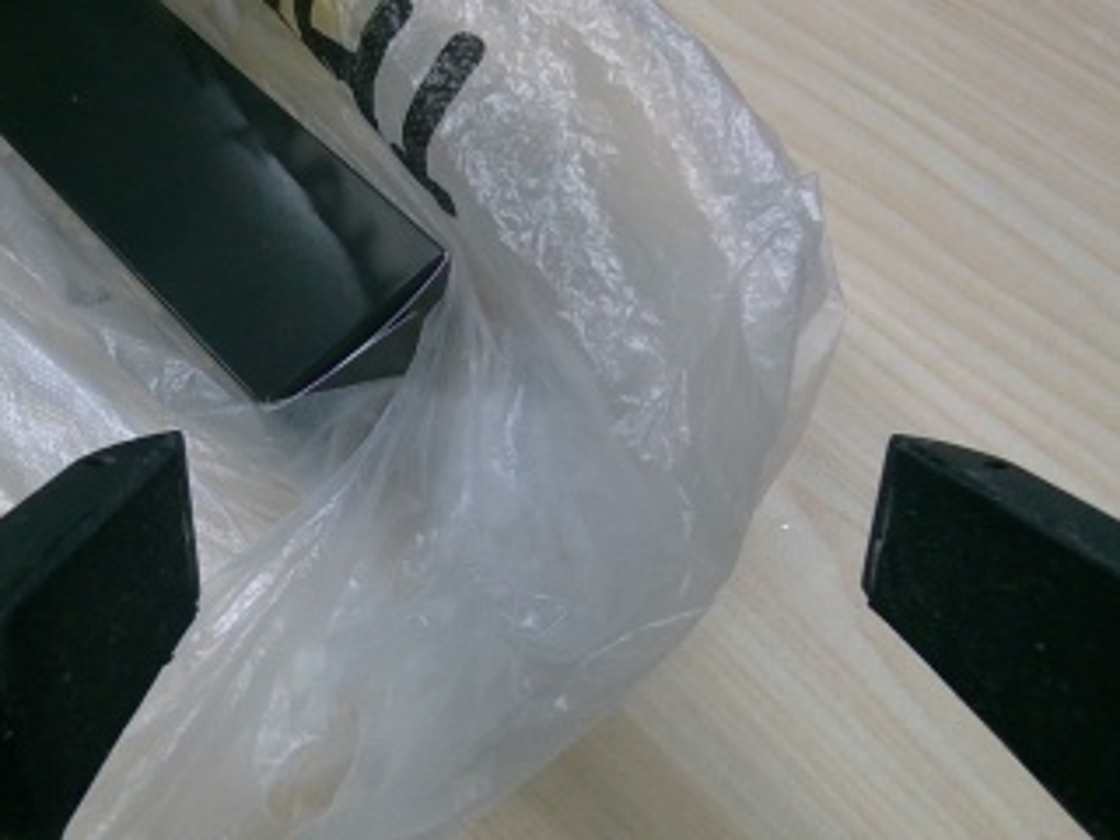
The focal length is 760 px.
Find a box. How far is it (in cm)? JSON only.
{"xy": [159, 173], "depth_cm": 17.7}
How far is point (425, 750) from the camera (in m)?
0.18
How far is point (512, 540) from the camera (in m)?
0.18
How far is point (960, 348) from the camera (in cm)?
20.1
